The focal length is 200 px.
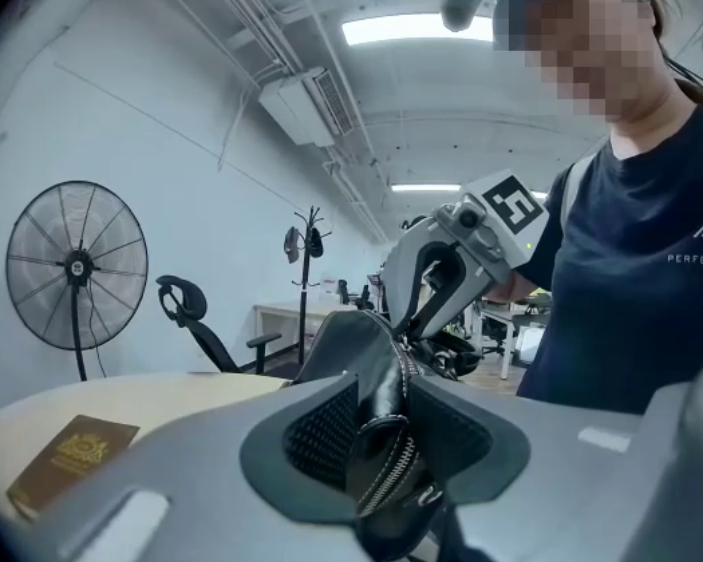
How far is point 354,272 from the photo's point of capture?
16.577 ft

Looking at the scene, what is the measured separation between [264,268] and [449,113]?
311.2 cm

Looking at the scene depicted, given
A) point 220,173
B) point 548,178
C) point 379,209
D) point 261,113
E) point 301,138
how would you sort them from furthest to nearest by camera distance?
point 379,209
point 548,178
point 301,138
point 261,113
point 220,173

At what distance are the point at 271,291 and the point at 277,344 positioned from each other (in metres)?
0.74

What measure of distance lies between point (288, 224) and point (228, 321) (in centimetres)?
145.8

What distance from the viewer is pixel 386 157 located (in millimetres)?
3362

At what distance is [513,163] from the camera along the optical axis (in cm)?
265.0

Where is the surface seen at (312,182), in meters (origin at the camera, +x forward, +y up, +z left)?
(3.054, 1.572, 0.651)

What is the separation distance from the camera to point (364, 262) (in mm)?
5334

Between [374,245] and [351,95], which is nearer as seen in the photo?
[351,95]

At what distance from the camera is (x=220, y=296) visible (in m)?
1.79

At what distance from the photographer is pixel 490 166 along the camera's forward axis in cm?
293.3

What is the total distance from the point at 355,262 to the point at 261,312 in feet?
10.37

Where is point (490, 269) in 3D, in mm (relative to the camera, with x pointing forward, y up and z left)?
(169, 11, -136)

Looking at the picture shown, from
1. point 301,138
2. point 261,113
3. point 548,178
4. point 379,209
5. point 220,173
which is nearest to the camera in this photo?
point 220,173

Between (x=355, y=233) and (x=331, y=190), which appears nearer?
(x=331, y=190)

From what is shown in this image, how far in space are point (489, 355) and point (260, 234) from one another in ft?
12.97

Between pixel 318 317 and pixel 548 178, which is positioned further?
pixel 548 178

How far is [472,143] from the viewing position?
2.53m

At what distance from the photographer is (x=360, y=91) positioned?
76.33 inches

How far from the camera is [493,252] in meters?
0.17

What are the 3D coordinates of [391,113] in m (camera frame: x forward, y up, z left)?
(2.222, 2.298, -0.479)

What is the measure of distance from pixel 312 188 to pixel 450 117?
2.28m
